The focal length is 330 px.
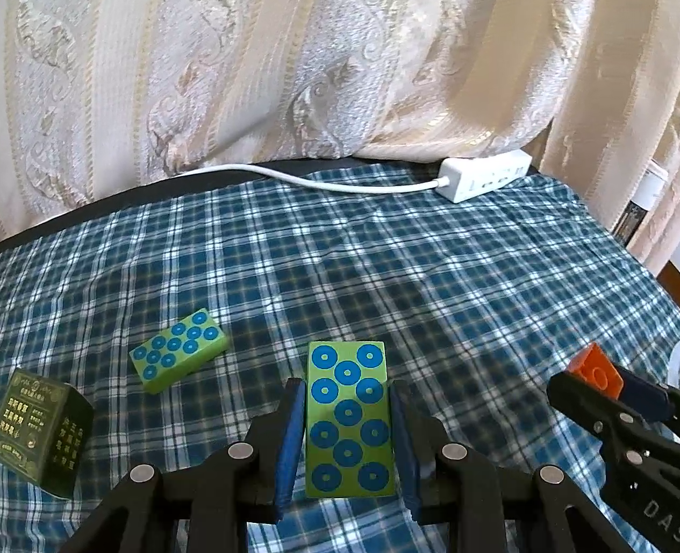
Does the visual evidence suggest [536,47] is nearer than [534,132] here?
Yes

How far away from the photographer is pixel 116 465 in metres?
0.132

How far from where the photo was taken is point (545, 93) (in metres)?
0.266

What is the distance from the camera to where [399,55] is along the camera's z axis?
27.1 centimetres

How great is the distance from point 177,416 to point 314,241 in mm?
175

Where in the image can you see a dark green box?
(41,438)

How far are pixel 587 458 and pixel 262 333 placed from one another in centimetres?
23.9

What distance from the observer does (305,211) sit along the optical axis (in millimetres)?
312

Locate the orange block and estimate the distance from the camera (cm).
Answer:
[594, 370], 12.5 cm

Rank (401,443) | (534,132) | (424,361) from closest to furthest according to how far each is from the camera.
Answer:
(401,443)
(424,361)
(534,132)

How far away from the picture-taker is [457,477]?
64 millimetres

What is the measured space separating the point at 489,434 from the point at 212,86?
0.374 meters

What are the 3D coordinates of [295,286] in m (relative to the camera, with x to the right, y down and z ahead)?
(-0.033, 0.007, 0.241)

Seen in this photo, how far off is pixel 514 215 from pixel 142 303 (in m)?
0.384

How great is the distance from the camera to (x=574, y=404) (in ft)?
0.367

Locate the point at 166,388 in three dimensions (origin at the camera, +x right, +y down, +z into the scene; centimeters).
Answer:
(-10.6, 6.6, 17.3)

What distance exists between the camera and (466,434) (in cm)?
16.6

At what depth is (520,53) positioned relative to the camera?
265 millimetres

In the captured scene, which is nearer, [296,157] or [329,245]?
[329,245]
